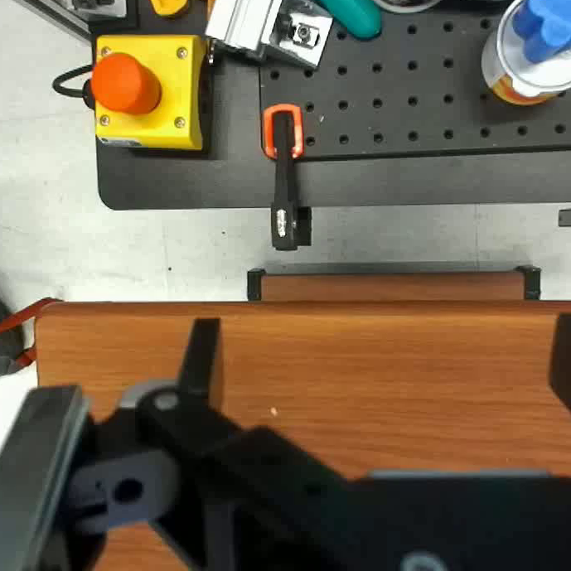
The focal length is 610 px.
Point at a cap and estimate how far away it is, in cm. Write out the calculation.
Pixel: (124, 83)
Endpoints: (92, 75), (160, 92)
Span in pixels = √((160 − 92)² + (92 − 75)²) = 70 px
Actual span ≈ 4.6 cm
Distance from the camera = focal length × actual span / span in pixels = 610 × 4.6 / 70 = 40.1 cm
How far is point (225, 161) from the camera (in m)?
0.49
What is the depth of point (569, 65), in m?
0.38
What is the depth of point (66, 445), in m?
0.10
